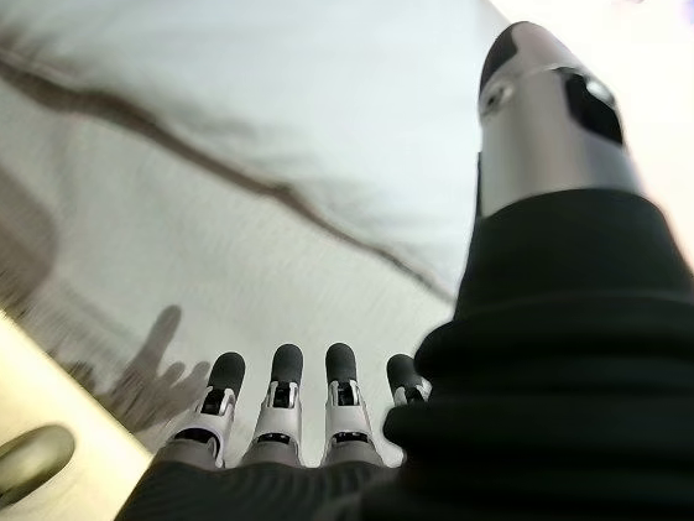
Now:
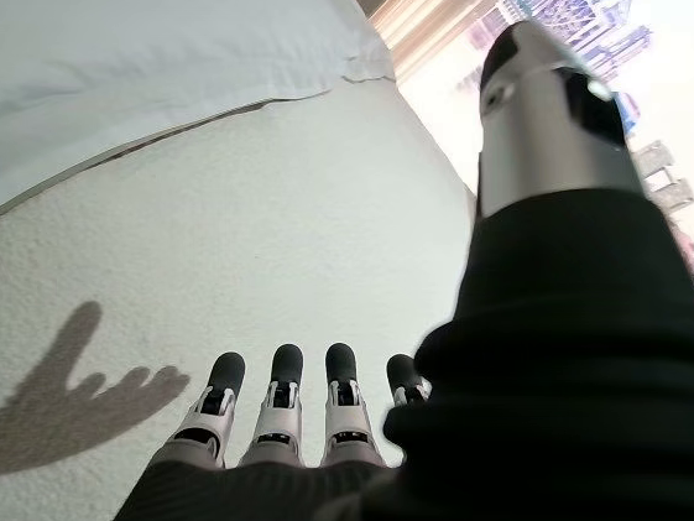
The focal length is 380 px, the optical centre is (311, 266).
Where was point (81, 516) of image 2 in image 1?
[244, 283]
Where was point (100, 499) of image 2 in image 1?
[256, 270]
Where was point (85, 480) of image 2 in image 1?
[244, 256]
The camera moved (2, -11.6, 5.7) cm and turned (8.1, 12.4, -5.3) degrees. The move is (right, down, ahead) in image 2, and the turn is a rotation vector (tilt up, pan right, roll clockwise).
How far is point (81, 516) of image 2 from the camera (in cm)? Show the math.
Same point in image 1: (244, 283)
Lens distortion: small
With the camera's turn undone = (244, 283) rotated by (-8.1, -12.4, 5.3) degrees = (148, 330)
Parallax in y = 330 - 516 = -186 px
Pixels from centre = 330 - 266 = 64 px
Depth = (focal length * move down - pixels from centre * move ahead) / parallax = (380 * (-11.6) - 64 * 5.7) / (-186) = (-4408 - 364.8) / (-186) = -4772.8 / (-186) = 25.7 cm
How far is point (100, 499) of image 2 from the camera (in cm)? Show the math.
Same point in image 1: (256, 270)
Lens distortion: small
With the camera's turn undone = (256, 270) rotated by (-8.1, -12.4, 5.3) degrees = (164, 317)
Parallax in y = 317 - 499 = -182 px
Pixels from centre = 317 - 266 = 51 px
Depth = (focal length * move down - pixels from centre * move ahead) / parallax = (380 * (-11.6) - 51 * 5.7) / (-182) = (-4408 - 290.7) / (-182) = -4698.7 / (-182) = 25.8 cm
